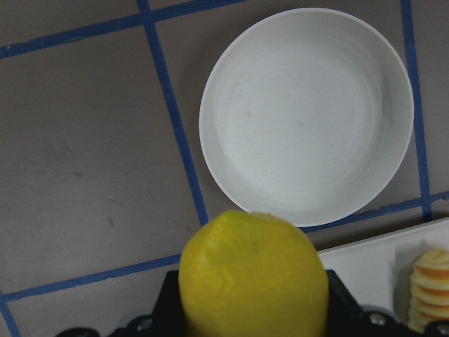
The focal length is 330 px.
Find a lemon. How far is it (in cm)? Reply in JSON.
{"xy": [253, 276], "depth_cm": 12.9}
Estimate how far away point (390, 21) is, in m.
0.30
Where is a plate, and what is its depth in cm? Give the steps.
Position in the image: (304, 113)
Edges: (205, 84), (407, 146)
Apparent span = √((407 − 205)² + (146 − 84)²) = 211 px
Actual span ≈ 19.9 cm
Distance = focal length × actual span / apparent span = 330 × 19.9 / 211 = 31.1 cm
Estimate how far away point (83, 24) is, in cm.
28.8
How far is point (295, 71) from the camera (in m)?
0.31
